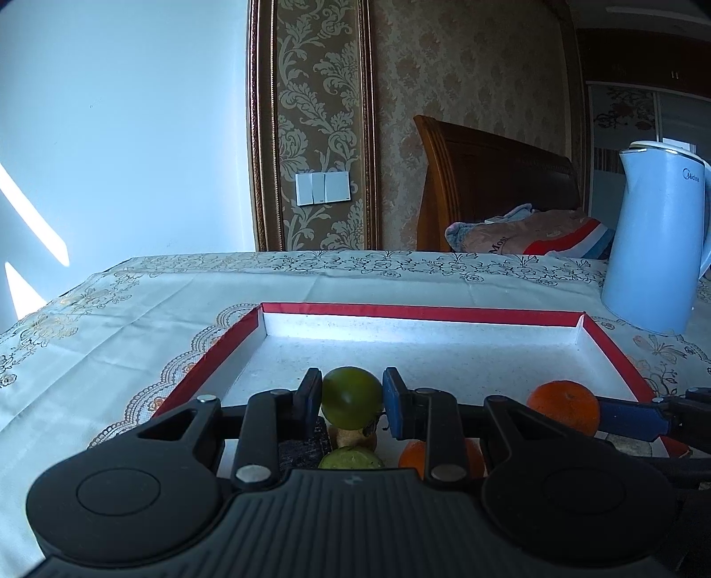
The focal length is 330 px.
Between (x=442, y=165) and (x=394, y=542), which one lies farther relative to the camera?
(x=442, y=165)

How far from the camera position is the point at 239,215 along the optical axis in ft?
2.737

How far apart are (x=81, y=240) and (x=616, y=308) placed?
1.085m

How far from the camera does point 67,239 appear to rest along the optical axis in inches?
23.87

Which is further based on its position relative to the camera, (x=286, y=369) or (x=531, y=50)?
(x=531, y=50)

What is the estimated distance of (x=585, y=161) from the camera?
235.7 centimetres

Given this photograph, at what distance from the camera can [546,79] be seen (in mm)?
1665

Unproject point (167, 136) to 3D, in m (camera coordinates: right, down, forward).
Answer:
(-0.466, -0.405, 0.678)

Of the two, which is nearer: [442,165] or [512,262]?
[512,262]

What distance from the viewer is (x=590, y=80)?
218.7cm

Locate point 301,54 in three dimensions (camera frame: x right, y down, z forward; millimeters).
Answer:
(-139, -677, 743)

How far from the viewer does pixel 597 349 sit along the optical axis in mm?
232

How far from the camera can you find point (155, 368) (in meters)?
0.263

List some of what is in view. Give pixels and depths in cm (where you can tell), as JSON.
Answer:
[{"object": "pale blue electric kettle", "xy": [657, 240]}, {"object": "lace tablecloth", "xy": [133, 320]}, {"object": "green fruit", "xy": [351, 397], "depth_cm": 14.2}, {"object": "wooden headboard", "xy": [488, 178], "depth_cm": 127.5}, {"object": "red-rimmed white tray", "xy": [417, 312], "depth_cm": 29.2}]

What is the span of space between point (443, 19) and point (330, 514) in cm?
163.9

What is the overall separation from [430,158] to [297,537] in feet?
3.998

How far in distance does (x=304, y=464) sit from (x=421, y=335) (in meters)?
0.175

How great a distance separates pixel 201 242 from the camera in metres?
0.817
